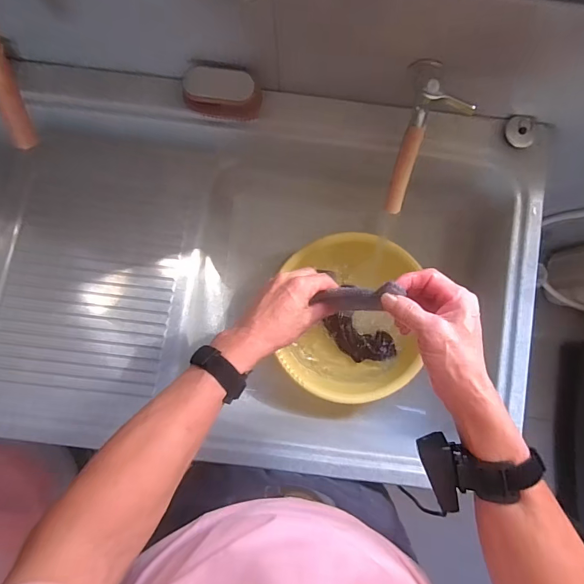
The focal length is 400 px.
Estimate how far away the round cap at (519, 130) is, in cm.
58.7
